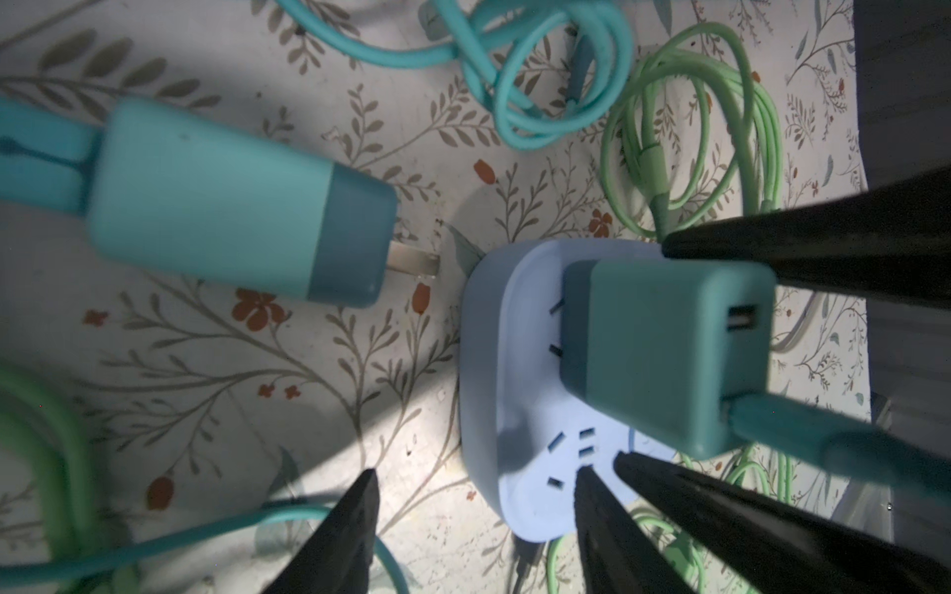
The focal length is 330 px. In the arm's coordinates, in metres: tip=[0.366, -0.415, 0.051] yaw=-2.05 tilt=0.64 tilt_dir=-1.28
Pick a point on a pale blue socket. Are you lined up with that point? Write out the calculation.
Pale blue socket: at (514, 411)
Going straight down, the gripper lands at: (429, 441)
Error right in the image: about 0.016 m
Error up in the image: about 0.017 m
Image right, in the arm's axes = (cos(yaw), sin(yaw)) = (cos(-2.05), sin(-2.05)) = (-0.461, -0.887)
Image up, in the arm's axes = (-sin(yaw), cos(yaw)) = (0.887, -0.461)
Move = error right * image right + error up * image up = 0.016 * (-0.461, -0.887) + 0.017 * (0.887, -0.461) = (0.008, -0.022) m
Goal = tip + move = (0.366, -0.415) + (0.008, -0.022) = (0.374, -0.437) m
Distance to move = sqrt(0.008^2 + (-0.022)^2) = 0.023 m
Lined up (within 0.02 m)? 0.023 >= 0.02, so no
